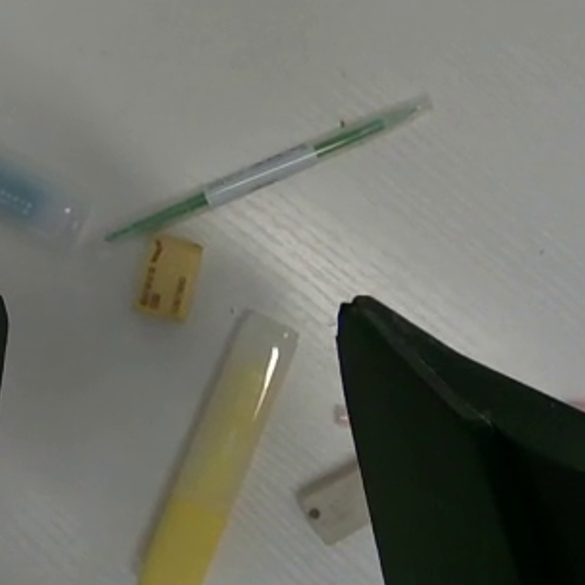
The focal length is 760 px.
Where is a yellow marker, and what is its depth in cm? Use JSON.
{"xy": [194, 516], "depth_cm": 29.5}
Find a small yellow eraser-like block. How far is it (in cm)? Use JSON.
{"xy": [172, 265], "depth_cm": 30.4}
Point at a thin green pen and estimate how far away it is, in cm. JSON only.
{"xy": [296, 159], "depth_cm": 31.3}
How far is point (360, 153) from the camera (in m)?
0.32
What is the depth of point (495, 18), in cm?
31.6
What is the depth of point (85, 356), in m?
0.31
